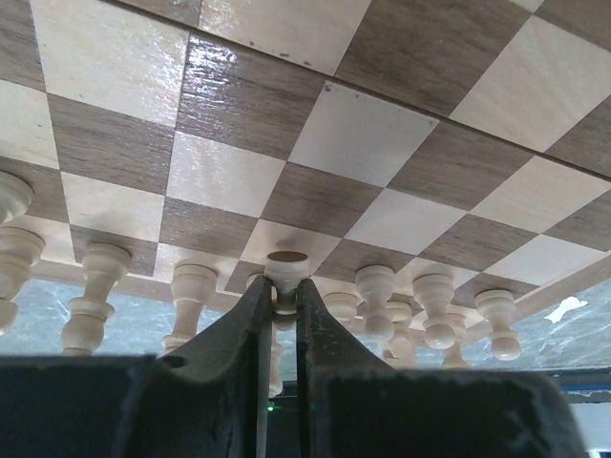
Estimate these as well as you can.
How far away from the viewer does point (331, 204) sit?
5.2 inches

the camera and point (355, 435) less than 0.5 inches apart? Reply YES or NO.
NO

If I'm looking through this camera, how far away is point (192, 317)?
6.2 inches

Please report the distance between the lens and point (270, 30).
3.3 inches

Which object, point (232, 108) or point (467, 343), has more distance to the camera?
point (467, 343)

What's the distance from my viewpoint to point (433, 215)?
5.3 inches

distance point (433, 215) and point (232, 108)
2.9 inches

